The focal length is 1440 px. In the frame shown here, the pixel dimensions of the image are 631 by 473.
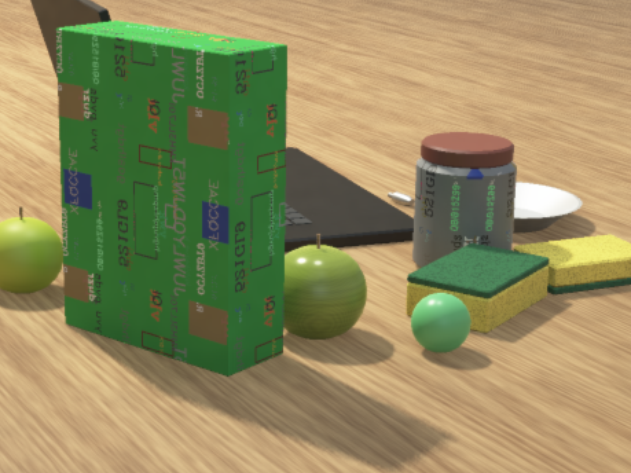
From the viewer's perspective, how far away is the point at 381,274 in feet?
3.96

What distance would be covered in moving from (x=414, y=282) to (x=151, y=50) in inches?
10.94

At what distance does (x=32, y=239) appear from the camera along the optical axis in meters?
1.11

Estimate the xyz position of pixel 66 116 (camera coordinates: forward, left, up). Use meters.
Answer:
(1.024, 0.177, 0.085)

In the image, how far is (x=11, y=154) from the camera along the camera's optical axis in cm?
160.5

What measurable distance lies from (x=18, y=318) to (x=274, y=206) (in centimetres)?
23.5

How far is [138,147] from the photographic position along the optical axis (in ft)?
3.23

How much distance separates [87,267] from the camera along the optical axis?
1044 millimetres

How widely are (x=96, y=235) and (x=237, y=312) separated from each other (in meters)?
0.13

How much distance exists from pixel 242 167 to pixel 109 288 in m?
0.16

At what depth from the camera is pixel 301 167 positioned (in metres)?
1.52

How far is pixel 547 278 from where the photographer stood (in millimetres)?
1149

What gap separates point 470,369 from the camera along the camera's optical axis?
39.38 inches

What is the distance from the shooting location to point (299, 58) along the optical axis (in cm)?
229.8

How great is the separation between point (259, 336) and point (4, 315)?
21.7 cm

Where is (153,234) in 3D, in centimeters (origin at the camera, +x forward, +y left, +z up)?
(99.4, 11.2, 0.1)

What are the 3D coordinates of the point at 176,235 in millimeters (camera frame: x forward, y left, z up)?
(980, 94, 0)
